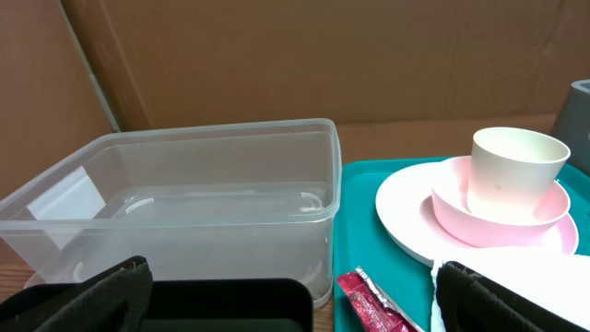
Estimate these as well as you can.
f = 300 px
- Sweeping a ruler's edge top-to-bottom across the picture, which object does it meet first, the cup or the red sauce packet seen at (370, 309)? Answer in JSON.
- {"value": "the cup"}
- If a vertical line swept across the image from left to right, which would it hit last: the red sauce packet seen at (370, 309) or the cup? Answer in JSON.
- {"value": "the cup"}
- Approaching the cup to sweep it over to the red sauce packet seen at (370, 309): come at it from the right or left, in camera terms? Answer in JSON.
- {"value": "right"}
